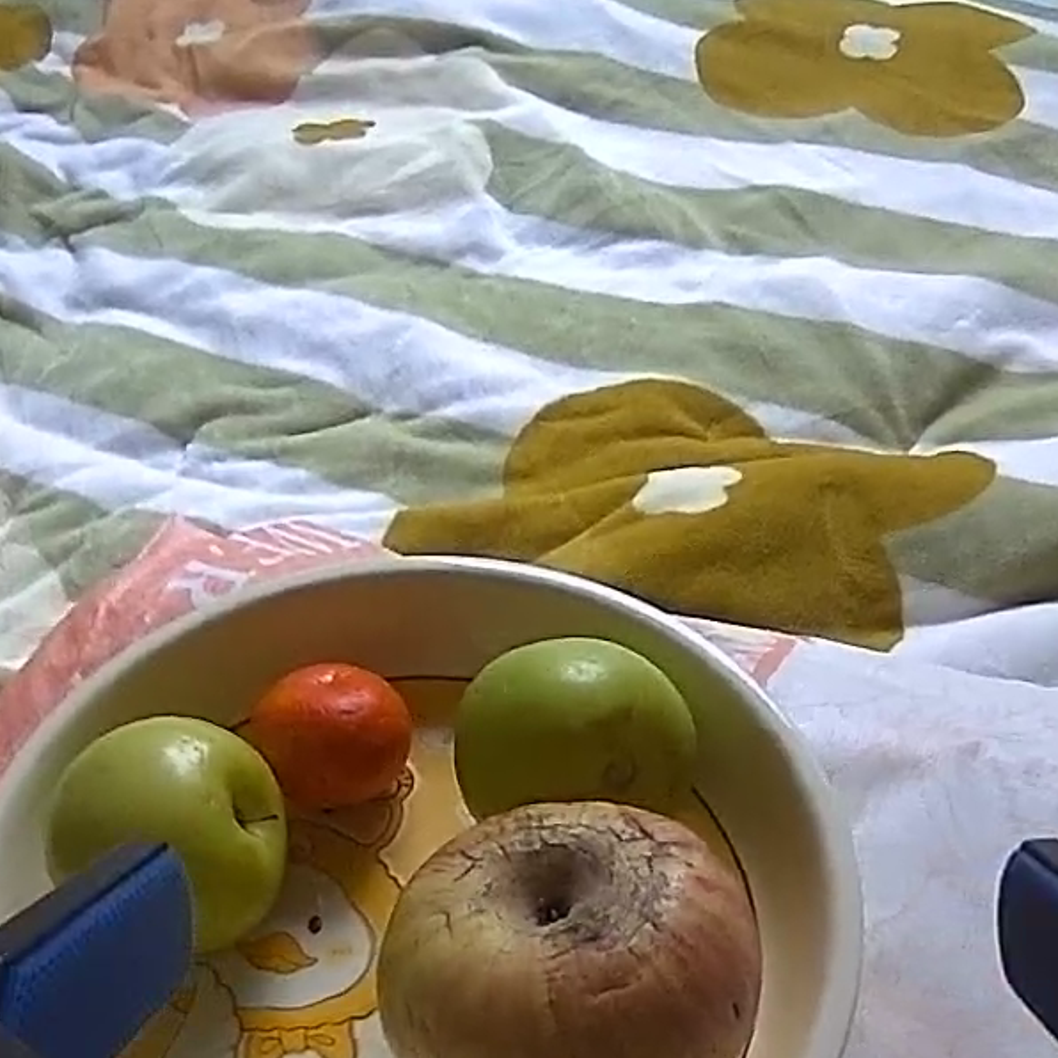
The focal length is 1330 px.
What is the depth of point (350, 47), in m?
1.067
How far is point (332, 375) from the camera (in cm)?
79.0
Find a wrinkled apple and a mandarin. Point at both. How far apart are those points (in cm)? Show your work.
Wrinkled apple: at (568, 975), depth ~ 22.5 cm
Mandarin: at (332, 730), depth ~ 30.9 cm
Difference in the image plane ~ 6.5 cm
Depth difference = 30.9 - 22.5 = 8.4 cm
Total distance = sqrt(difference in the image plane**2 + depth difference**2) = sqrt(6.5**2 + 8.4**2) = 10.6 cm
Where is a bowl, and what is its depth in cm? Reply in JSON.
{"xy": [817, 851], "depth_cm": 28.2}
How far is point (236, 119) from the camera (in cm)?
102.7
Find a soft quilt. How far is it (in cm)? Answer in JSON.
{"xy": [746, 283], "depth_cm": 82.7}
